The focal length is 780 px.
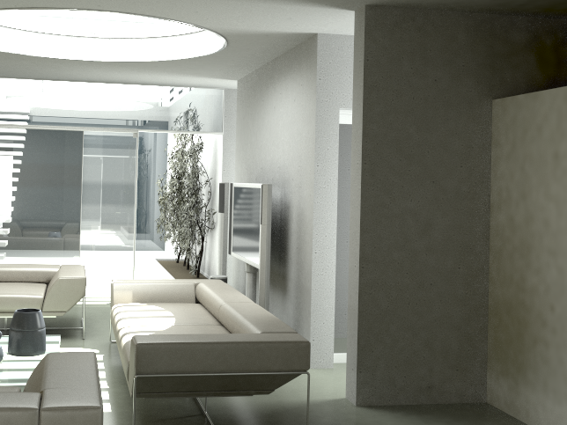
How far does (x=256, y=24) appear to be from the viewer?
5.95 m

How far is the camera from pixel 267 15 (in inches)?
222

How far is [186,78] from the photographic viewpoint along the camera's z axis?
9.22 m

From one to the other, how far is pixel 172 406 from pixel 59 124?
17.9ft

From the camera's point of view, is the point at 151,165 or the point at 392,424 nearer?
the point at 392,424

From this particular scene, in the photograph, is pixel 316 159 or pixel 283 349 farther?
pixel 316 159

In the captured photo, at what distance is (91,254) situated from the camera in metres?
9.71

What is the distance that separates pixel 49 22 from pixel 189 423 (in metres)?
4.33

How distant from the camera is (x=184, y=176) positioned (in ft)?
38.4

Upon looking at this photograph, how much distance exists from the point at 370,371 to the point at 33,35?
15.5ft

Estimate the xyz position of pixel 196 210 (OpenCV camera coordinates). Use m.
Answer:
(-1.16, -0.02, 10.44)

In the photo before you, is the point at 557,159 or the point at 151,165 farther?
the point at 151,165

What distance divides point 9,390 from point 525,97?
141 inches

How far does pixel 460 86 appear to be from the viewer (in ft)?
18.0

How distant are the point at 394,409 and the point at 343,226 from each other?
5.69ft

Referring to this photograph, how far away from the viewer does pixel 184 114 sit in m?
9.99

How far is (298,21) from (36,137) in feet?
16.0

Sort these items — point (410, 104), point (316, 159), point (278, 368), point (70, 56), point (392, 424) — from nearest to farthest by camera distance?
point (278, 368)
point (392, 424)
point (410, 104)
point (316, 159)
point (70, 56)

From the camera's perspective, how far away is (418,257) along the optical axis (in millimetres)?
5442

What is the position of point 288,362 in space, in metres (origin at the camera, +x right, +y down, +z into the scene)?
(0.02, 0.85, 4.55)

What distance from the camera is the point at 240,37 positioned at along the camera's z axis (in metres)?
6.50

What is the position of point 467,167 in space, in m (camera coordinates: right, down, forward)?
(1.27, -0.31, 5.51)

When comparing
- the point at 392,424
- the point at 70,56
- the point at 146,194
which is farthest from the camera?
the point at 146,194
